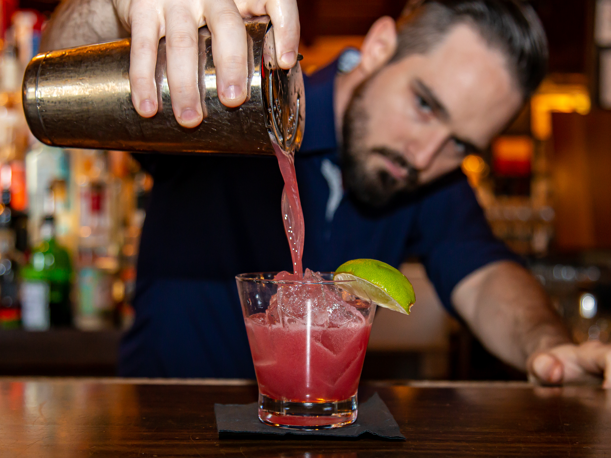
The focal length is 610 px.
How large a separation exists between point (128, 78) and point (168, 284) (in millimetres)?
944

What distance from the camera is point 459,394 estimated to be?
3.36 ft

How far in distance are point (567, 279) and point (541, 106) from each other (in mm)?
2337

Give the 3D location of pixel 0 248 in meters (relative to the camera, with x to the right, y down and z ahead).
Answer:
(-1.17, 0.07, 2.35)

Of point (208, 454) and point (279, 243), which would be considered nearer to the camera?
point (208, 454)

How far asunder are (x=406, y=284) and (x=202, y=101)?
363 millimetres

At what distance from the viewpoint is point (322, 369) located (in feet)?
2.59

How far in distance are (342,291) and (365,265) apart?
44mm

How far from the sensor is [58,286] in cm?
231

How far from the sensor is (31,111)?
34.8 inches

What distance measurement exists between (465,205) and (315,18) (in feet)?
6.97

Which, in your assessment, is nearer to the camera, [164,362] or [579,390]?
[579,390]

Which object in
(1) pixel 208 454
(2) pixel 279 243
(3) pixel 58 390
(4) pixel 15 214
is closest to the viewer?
(1) pixel 208 454

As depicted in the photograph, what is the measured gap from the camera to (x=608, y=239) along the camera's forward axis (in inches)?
139

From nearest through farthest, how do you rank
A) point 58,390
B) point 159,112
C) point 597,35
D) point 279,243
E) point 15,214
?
point 159,112 → point 58,390 → point 279,243 → point 15,214 → point 597,35

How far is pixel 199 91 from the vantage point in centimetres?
80

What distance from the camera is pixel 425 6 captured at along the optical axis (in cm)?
172

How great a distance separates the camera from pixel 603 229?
139 inches

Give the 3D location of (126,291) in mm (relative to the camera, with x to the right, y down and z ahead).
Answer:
(-733, 255, 2502)

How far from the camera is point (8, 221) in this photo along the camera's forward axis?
237 centimetres

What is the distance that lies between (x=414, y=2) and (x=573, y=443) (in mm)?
1502

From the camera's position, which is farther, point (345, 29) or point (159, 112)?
point (345, 29)

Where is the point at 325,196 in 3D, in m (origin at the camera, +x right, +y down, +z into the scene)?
(0.06, -0.09, 1.73)
